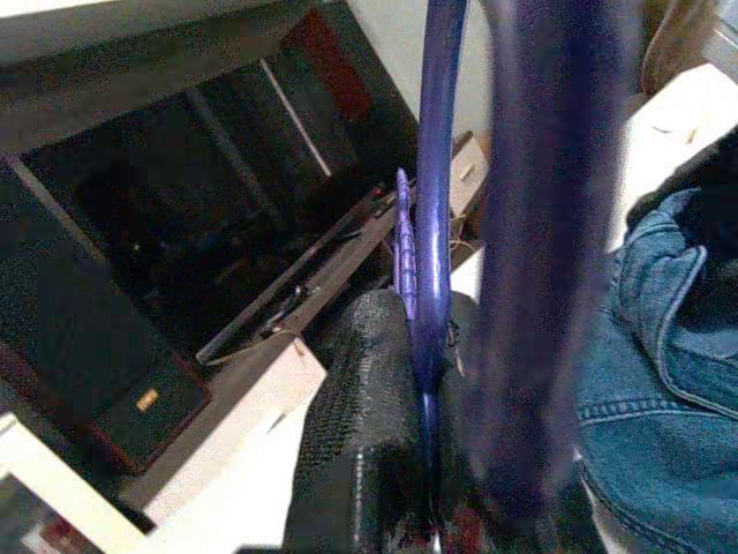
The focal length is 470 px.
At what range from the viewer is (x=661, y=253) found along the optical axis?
233 mm

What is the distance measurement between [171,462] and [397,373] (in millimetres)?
1122

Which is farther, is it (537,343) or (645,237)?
(645,237)

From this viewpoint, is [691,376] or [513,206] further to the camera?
[691,376]

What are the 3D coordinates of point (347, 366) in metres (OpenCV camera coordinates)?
(-0.004, 0.013, 0.071)

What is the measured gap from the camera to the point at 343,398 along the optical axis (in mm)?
64

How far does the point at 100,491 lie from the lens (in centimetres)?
95.7

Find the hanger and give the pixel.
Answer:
(435,208)

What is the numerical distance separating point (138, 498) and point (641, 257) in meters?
1.06

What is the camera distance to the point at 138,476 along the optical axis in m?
1.00

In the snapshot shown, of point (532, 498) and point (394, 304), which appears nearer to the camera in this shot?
point (532, 498)

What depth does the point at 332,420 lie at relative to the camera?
6.2 cm

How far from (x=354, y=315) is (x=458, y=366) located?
0.02 meters

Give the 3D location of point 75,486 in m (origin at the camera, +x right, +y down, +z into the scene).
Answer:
(-0.564, 0.397, 0.890)

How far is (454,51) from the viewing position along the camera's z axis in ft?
0.25

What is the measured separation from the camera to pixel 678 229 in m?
0.24

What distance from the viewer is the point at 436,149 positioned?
7.9 centimetres

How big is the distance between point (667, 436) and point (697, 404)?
2.0 cm
